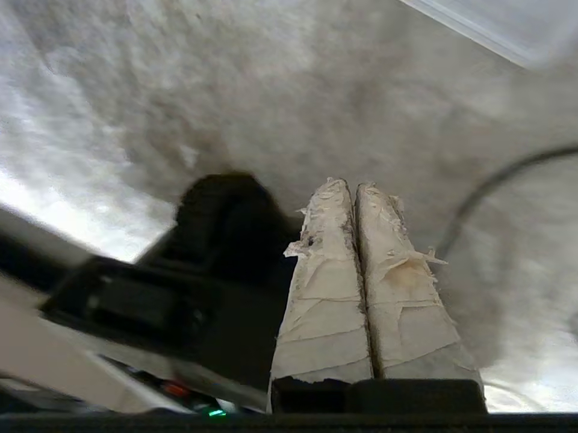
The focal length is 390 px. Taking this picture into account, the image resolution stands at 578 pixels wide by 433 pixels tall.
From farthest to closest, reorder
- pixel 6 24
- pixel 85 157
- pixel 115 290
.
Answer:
pixel 85 157 → pixel 6 24 → pixel 115 290

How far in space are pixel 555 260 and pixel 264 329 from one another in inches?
12.38

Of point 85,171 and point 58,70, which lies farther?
point 85,171

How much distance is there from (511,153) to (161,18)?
1.096 ft

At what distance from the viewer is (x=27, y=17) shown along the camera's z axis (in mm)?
436

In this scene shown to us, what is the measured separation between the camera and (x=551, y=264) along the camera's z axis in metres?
0.396

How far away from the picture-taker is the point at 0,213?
1.124 metres

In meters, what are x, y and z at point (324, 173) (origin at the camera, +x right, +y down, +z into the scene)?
(0.041, -0.048, 0.434)

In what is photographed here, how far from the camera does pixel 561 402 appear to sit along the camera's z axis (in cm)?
63.7

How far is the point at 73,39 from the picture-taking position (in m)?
0.434

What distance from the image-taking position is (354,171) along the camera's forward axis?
0.413 metres

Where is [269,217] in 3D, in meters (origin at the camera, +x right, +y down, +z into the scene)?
(-0.024, 0.001, 0.499)

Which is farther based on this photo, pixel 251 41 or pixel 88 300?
pixel 88 300

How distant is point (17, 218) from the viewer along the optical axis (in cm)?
108.5

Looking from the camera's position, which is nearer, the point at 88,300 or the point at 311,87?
the point at 311,87

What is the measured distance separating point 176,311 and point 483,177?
30.9 cm

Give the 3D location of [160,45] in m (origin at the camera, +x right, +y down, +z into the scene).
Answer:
(-0.125, -0.168, 0.389)

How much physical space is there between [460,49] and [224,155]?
0.299 meters

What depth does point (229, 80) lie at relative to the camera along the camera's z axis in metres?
0.386

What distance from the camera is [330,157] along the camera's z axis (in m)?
0.412

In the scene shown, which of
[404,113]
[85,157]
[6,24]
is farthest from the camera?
[85,157]

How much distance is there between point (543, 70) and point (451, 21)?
7.3 cm

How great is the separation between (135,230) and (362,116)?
0.597 meters
